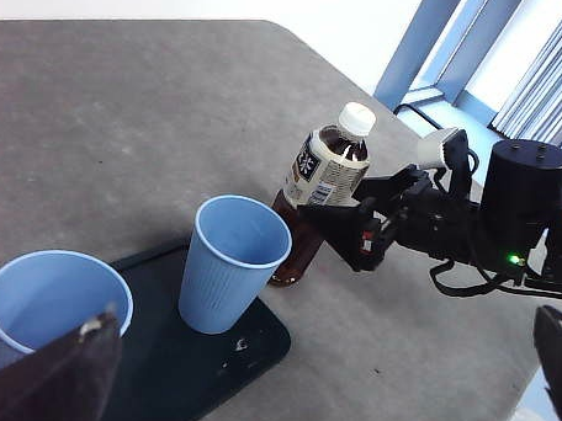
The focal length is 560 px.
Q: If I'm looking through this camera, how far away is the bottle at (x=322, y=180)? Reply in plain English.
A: From the lens, the bottle at (x=322, y=180) is about 0.516 metres away.
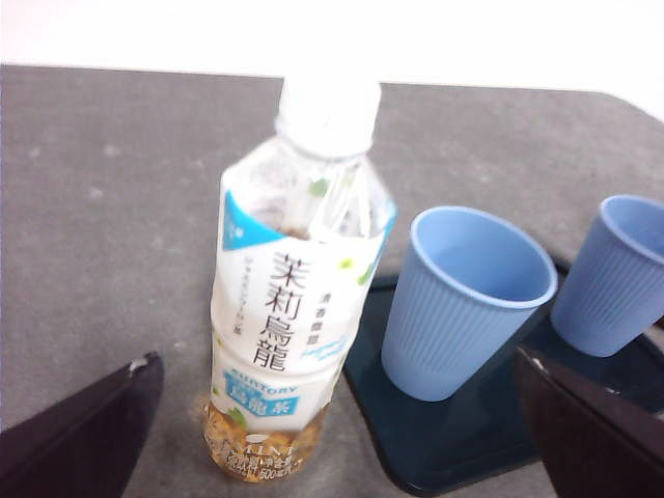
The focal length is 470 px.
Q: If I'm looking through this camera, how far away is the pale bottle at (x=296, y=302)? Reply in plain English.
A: From the lens, the pale bottle at (x=296, y=302) is about 0.164 metres away.
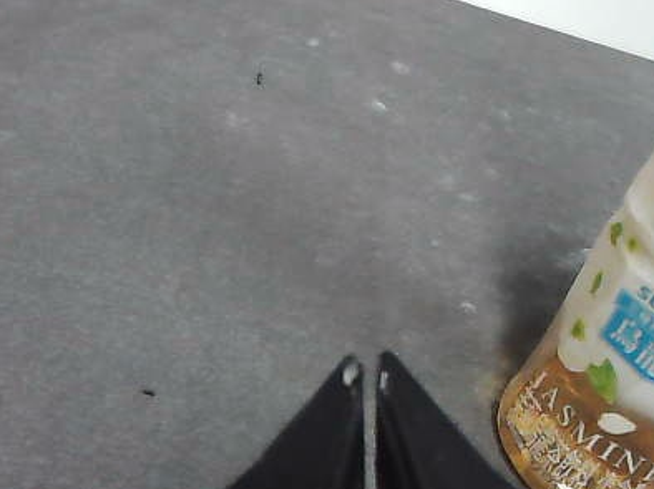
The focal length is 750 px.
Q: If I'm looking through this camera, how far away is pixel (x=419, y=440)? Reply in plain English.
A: From the lens, pixel (x=419, y=440) is about 0.093 metres away.
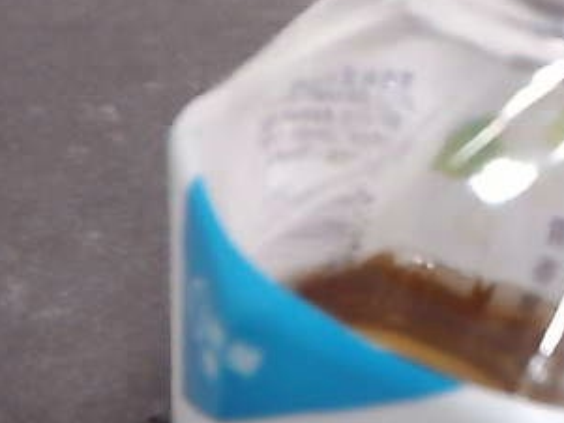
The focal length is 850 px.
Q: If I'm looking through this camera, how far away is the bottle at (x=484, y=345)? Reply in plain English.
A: From the lens, the bottle at (x=484, y=345) is about 0.096 metres away.
